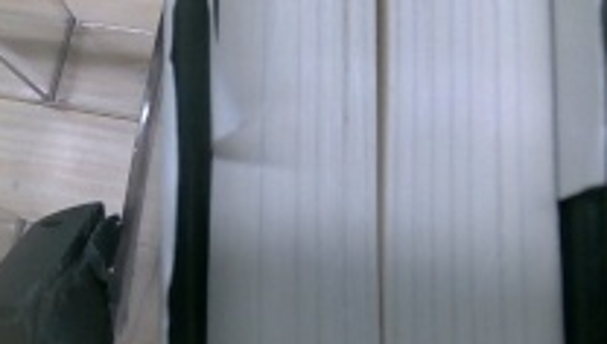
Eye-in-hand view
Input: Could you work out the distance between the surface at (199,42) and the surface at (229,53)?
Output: 0.3 centimetres
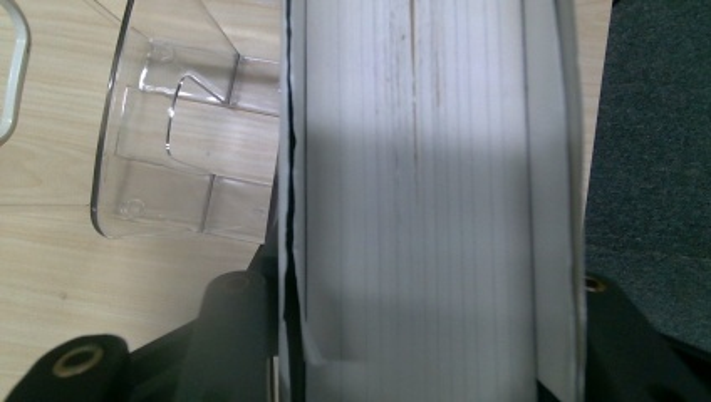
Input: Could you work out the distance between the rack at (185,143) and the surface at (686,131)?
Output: 115.5 centimetres
